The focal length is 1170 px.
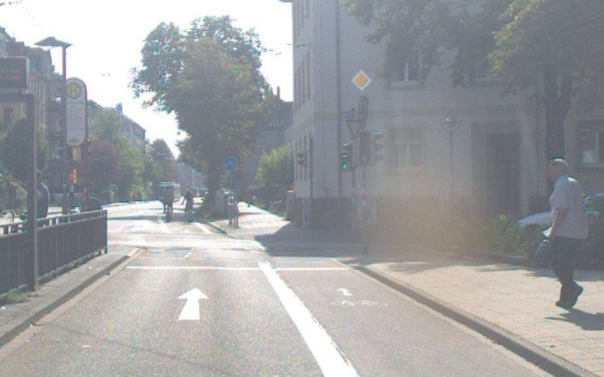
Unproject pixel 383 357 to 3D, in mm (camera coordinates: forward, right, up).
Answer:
(10902, 758, -1506)

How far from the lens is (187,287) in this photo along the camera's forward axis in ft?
62.8

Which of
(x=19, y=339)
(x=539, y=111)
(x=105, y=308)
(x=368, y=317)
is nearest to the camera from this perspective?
(x=19, y=339)

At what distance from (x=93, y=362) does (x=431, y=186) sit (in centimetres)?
3250

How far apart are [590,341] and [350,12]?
1298 inches

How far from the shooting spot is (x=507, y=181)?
42.2 meters

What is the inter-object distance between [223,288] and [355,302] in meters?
3.41

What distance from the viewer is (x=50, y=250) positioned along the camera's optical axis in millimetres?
18358

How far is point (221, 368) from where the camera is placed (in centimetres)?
1020

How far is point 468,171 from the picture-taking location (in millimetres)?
41927

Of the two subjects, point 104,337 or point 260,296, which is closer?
point 104,337

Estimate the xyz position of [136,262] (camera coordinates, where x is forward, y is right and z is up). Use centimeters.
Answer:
(2672, -379, -160)

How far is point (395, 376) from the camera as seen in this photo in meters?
9.81

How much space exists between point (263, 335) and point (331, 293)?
18.6ft

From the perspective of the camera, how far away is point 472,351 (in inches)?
447

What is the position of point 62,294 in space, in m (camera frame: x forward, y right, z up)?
(16.74, -3.43, -1.46)

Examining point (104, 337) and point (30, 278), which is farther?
point (30, 278)

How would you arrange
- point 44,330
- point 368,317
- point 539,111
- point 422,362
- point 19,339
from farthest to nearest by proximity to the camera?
point 539,111, point 368,317, point 44,330, point 19,339, point 422,362

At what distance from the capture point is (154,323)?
13736 millimetres

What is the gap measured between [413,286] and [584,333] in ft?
21.7

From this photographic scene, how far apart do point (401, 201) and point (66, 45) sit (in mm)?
22893

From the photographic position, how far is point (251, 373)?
993cm

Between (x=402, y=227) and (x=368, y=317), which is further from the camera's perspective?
(x=402, y=227)
